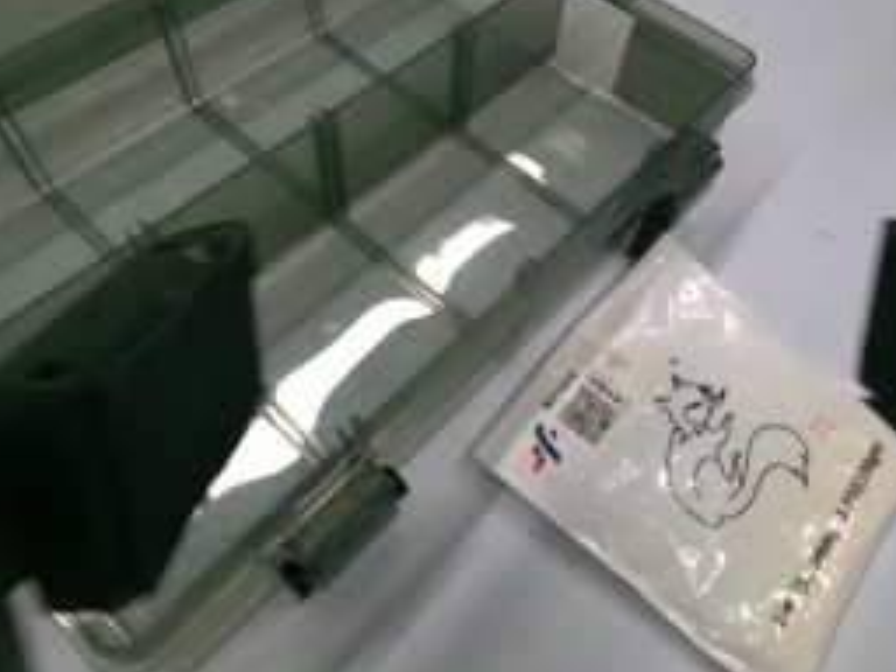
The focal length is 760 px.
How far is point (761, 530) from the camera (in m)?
0.168
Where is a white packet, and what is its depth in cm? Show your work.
Position in the image: (698, 449)
Opposite edges: (569, 336), (856, 581)
Size in the image = √((856 − 569)² + (581 − 336)²) = 377 px
True size ≈ 8.4 cm
Distance = focal length × true size / size in the image = 760 × 8.4 / 377 = 16.9 cm
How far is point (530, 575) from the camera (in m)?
0.162
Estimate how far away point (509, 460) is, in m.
0.169
